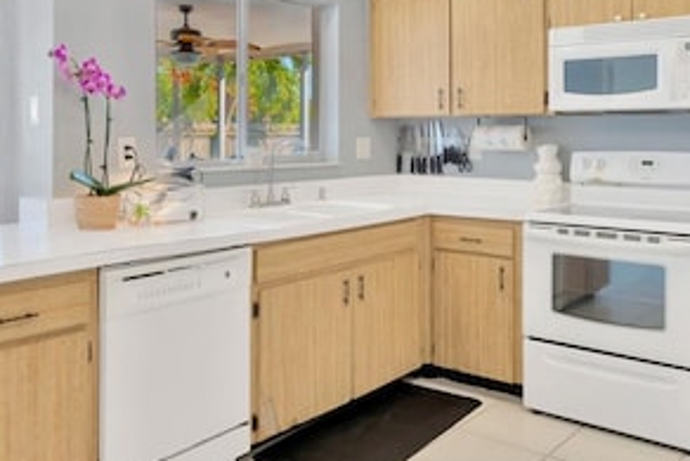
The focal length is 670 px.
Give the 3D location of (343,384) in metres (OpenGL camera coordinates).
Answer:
(0.00, -0.65, -3.06)

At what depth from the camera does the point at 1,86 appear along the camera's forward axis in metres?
2.84

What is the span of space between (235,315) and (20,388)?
29.8 inches

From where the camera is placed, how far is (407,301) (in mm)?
3383

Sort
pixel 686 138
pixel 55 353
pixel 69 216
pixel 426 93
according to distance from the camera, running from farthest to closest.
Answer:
1. pixel 426 93
2. pixel 686 138
3. pixel 69 216
4. pixel 55 353

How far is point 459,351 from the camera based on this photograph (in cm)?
349

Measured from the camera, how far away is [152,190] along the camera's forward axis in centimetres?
271

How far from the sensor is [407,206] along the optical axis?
342 cm

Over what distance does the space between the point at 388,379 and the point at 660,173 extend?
1.68m

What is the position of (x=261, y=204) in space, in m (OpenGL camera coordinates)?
(-0.42, 0.15, -3.42)

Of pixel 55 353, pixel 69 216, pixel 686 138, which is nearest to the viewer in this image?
pixel 55 353

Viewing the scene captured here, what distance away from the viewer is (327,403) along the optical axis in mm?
2996

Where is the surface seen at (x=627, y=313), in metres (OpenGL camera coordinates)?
(1.20, -0.33, -2.89)

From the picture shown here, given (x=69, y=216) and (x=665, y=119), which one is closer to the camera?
(x=69, y=216)

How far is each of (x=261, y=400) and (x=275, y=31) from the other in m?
2.04

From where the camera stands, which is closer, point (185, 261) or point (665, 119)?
point (185, 261)

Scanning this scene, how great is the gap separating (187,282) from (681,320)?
1.94 meters

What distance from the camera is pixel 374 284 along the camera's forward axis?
3152mm

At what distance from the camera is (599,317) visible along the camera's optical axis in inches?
116

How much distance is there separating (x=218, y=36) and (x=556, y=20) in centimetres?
176

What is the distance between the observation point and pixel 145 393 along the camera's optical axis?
228cm

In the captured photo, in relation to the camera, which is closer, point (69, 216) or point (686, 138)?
point (69, 216)

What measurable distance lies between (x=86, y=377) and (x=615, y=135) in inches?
108
